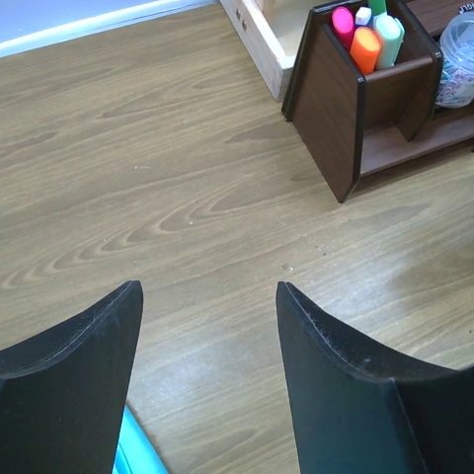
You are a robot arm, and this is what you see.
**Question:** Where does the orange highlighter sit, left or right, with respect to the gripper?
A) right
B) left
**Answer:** A)

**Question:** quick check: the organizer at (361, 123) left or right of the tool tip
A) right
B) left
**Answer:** A)

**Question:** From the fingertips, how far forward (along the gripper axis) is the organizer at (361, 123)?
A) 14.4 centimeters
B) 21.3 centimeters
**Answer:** B)

